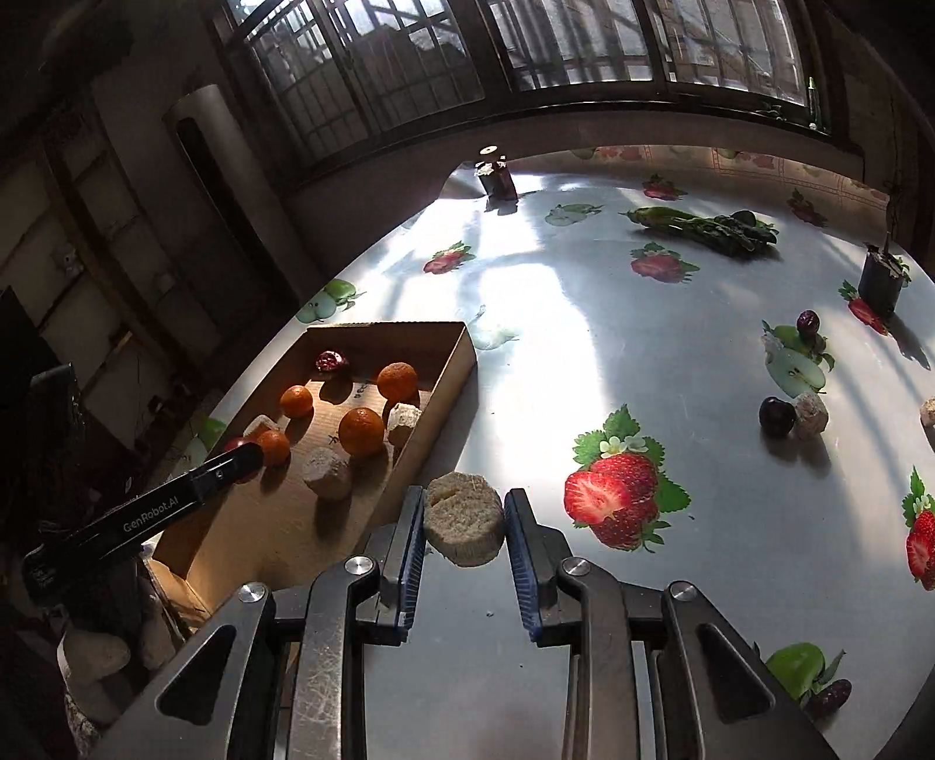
estimated width of the tan round chunk (inches) = 0.9
distance from the box at pixel (x=450, y=375) to the glossy fruit-print cloth at pixel (x=585, y=328) (inches) = 4.8
point-to-point distance the small dark bottle at pixel (x=497, y=176)–the tan round chunk at pixel (x=463, y=518) (inches) = 25.0
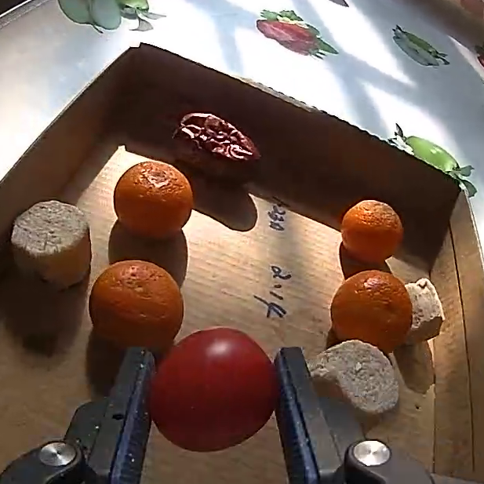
estimated width of the red tomato (inches) = 1.3
distance from the open cardboard box at pixel (x=29, y=194) to the dried red date at pixel (x=217, y=136) (inches) = 3.7
